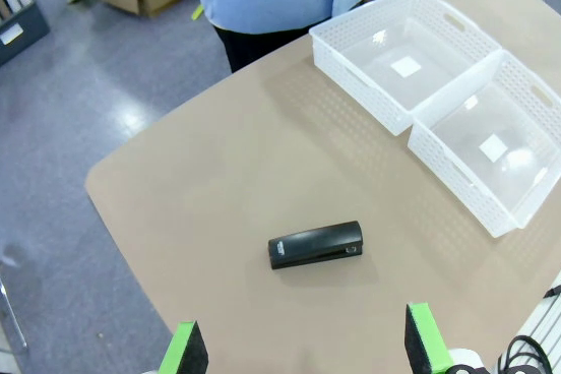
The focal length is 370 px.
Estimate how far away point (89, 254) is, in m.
1.447
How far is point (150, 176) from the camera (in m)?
0.525
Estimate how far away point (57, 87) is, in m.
1.848
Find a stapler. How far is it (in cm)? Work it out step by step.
Location: (315, 245)
Endpoints: (268, 253), (362, 237)
Size in the image = √((362 − 268)² + (253 − 237)²) = 95 px
Real size ≈ 11.4 cm
Depth = focal length × real size / size in the image = 370 × 11.4 / 95 = 44.4 cm
